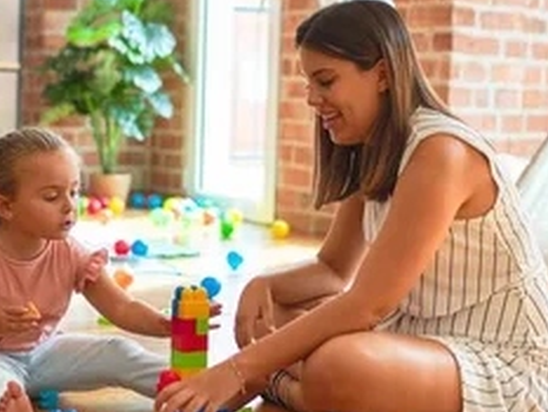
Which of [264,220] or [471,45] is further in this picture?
[264,220]

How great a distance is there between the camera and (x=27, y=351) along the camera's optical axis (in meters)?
2.64

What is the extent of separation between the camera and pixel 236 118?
6.58 m

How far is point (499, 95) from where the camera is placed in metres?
5.13

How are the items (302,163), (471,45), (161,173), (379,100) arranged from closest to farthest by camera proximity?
(379,100) → (471,45) → (302,163) → (161,173)

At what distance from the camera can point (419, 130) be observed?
7.33 ft

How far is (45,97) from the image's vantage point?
640 cm

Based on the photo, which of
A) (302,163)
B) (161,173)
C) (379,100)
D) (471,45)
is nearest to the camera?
(379,100)

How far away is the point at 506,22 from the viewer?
511 cm

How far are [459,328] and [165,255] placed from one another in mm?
2624

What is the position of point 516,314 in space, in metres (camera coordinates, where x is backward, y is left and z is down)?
(-2.35, -0.42, 0.19)

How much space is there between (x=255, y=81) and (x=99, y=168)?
968mm

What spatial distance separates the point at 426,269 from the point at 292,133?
3.66 metres

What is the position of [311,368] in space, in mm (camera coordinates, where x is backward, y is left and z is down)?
(-2216, -61, 259)

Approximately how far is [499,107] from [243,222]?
1501 millimetres

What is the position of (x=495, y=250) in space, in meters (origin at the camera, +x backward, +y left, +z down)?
(-2.32, -0.37, 0.08)

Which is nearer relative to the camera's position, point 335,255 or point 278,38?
point 335,255

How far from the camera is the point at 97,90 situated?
6299 mm

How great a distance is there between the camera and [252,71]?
6466mm

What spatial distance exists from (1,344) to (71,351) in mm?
131

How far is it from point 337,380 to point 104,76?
4.21m

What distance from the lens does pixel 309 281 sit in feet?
8.54

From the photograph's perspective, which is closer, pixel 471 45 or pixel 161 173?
pixel 471 45
